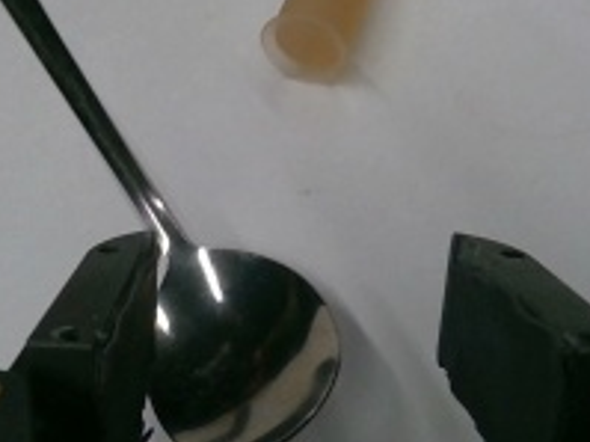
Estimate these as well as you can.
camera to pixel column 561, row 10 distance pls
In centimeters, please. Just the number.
15.7

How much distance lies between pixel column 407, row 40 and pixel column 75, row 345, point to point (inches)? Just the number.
4.7

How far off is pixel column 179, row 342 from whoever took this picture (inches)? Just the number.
4.0

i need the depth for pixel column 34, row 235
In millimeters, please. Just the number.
144

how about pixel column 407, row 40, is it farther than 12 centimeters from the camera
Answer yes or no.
yes

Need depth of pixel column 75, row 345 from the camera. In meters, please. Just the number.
0.063

